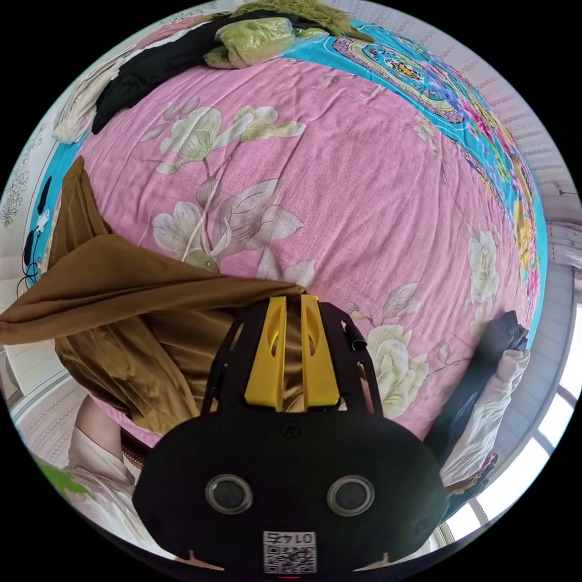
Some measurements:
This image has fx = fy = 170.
Tell me how far into the scene the spot at pixel 173,295 sits, measured from the camera. (in mm) Just the number.
151
What's the distance to the spot at pixel 408,421 from the camera position, in mm? Just the number.
219
Depth-wise, which is further back, the spot at pixel 256,159 or the spot at pixel 171,344?
spot at pixel 171,344
Distance of the spot at pixel 207,346 from camera < 300mm?
Yes
What's the distance from my viewpoint to the spot at pixel 156,356, in mm? Just the number.
173
Report the depth value at the spot at pixel 353,190. (in mm) Just the number.
148
In the actual world, the spot at pixel 173,295 is how far from the spot at pixel 256,159, in mm? Just the number.
165
